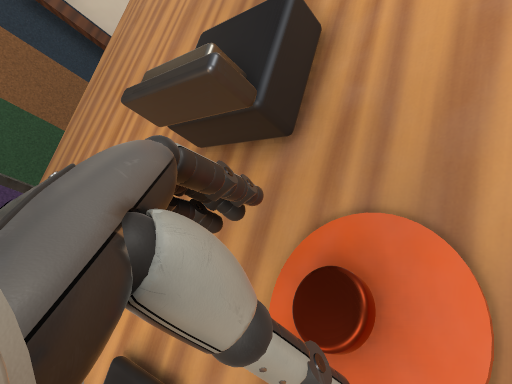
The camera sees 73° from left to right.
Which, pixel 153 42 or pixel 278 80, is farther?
pixel 153 42

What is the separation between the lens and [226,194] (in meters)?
0.156

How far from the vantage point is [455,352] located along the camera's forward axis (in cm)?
18.0

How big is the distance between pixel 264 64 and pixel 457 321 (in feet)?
0.808

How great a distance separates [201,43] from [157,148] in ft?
1.176

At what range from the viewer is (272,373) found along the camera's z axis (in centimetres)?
9.7

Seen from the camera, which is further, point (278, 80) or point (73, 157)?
point (73, 157)

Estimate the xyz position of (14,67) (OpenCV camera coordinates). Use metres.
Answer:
(-0.922, -0.475, 1.321)

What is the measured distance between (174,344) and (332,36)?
1.141 ft

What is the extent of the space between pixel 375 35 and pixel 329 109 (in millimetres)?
82

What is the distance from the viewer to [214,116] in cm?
34.1

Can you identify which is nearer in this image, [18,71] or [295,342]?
[295,342]

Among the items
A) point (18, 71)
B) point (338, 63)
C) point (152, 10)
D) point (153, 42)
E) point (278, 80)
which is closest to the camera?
point (278, 80)

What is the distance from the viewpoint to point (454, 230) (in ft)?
0.702

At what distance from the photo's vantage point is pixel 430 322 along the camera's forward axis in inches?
7.54

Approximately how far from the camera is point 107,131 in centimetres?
68.7

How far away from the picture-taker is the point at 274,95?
0.313 metres

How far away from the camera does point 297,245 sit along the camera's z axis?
0.285 metres

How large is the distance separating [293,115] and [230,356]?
27.5cm

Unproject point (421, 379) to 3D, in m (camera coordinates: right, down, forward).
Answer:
(0.088, 0.100, 0.184)

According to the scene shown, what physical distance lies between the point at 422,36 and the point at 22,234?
1.055 feet

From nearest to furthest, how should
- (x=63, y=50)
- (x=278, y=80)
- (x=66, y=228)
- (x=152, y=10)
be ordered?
1. (x=66, y=228)
2. (x=278, y=80)
3. (x=152, y=10)
4. (x=63, y=50)

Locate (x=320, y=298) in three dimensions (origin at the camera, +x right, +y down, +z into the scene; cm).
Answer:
(3.7, 6.1, 19.8)
